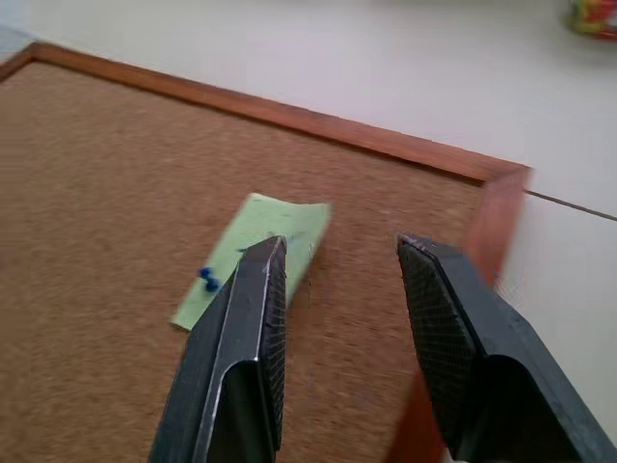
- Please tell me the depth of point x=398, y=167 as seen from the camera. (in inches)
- Roughly 8.0in.
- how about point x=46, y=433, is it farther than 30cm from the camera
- No.
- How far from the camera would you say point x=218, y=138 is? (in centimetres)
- Roughly 23.3cm.
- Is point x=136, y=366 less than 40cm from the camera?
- Yes.
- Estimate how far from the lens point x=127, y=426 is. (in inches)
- Roughly 5.8in.
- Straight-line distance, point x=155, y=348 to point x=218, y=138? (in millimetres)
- Roughly 129mm.
